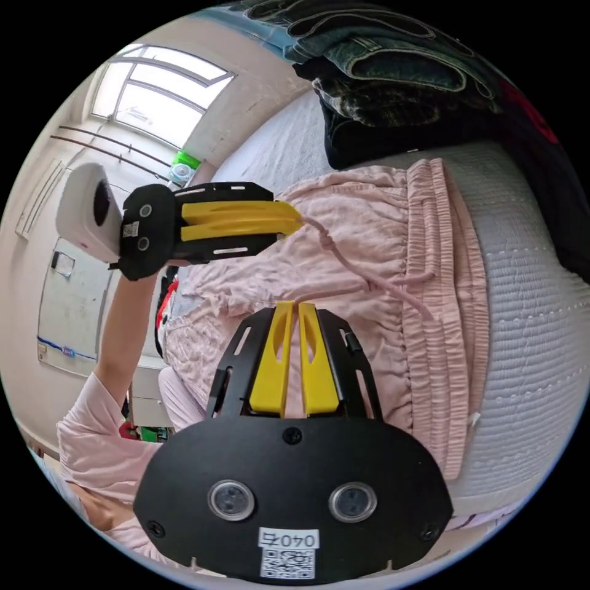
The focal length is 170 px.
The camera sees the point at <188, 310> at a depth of 64 cm.
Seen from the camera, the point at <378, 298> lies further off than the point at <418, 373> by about 4 cm.
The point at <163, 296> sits 100 cm from the camera.
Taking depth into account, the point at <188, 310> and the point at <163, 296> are 61 cm apart.
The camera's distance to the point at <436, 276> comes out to 12 cm.
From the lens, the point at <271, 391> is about 6 cm away.
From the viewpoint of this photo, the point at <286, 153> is 48 cm away.
